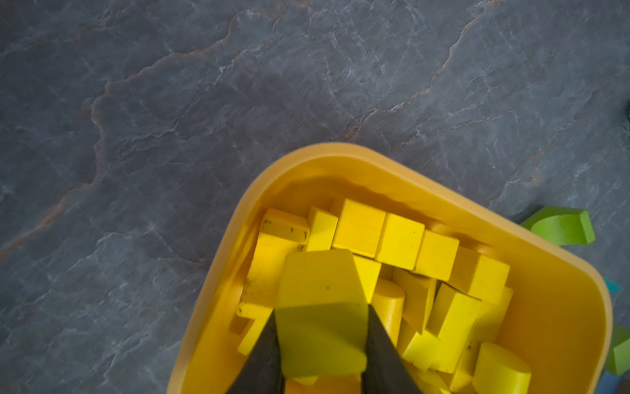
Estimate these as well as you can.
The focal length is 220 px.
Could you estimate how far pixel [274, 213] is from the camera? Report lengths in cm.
13.3 cm from the camera.
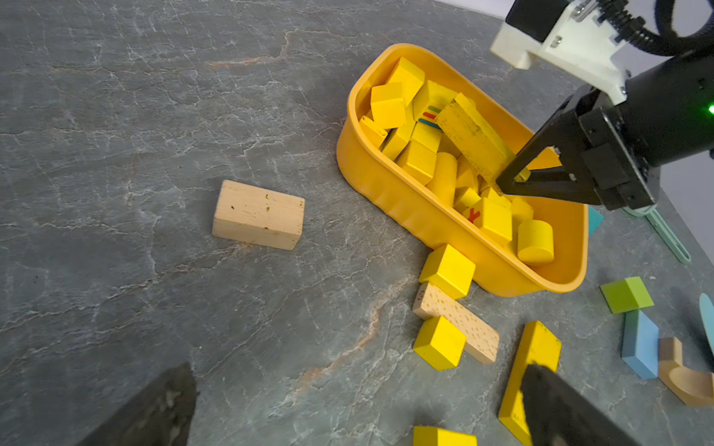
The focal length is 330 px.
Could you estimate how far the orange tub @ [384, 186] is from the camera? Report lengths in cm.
27.9 cm from the camera.
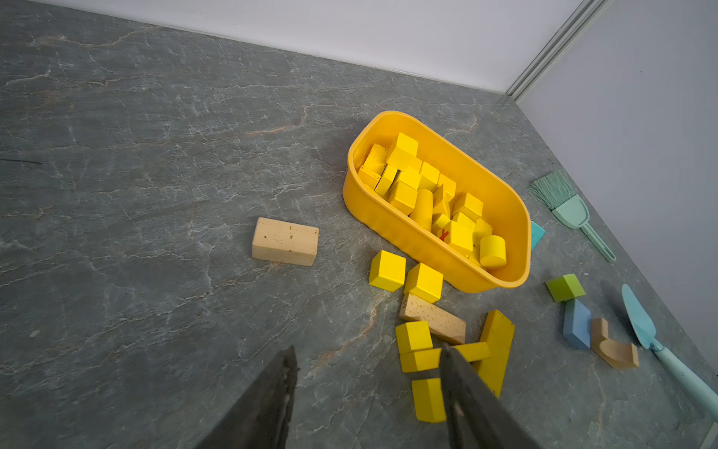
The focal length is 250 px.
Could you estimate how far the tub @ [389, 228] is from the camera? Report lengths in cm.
29.0 cm from the camera.
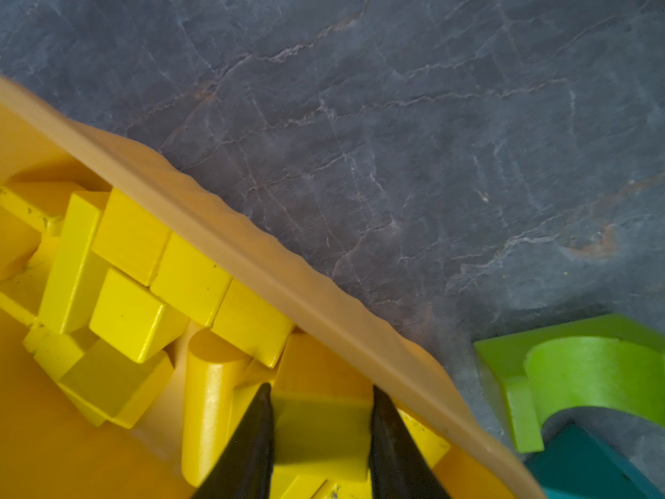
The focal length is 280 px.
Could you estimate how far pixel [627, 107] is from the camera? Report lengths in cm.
11.1 cm from the camera.
